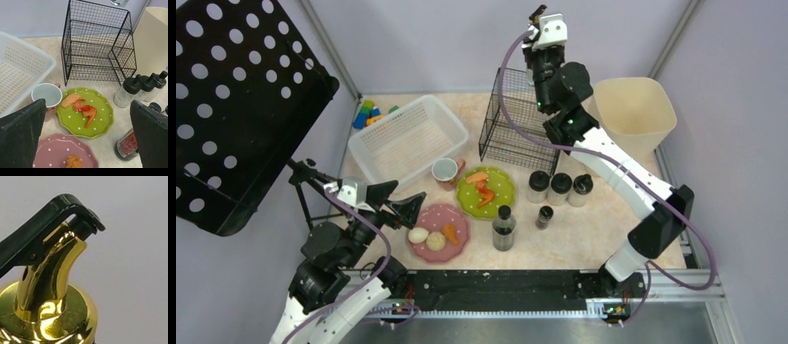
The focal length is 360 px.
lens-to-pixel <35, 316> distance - 9.9 cm
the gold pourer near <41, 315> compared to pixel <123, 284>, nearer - The gold pourer near <41, 315>
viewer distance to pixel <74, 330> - 9.9 cm
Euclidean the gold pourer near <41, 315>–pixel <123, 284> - 42.0 cm
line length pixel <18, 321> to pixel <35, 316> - 0.5 cm
